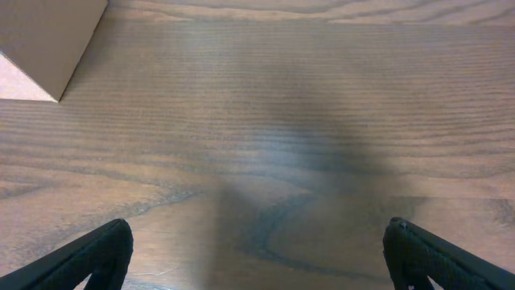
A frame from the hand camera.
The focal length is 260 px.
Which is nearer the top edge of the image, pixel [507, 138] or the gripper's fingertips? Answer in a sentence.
Pixel [507, 138] is closer to the top edge than the gripper's fingertips.

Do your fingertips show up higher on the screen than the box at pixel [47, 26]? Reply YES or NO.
NO.

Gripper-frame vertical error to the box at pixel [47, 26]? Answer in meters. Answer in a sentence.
For the arm to point straight at the box at pixel [47, 26], its up/down shift in the gripper frame is 0.070 m up.

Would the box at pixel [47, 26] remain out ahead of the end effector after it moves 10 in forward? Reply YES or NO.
NO

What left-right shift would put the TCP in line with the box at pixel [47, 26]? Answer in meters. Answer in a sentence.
Measured sideways from the fingers, the position of the box at pixel [47, 26] is 0.164 m left.

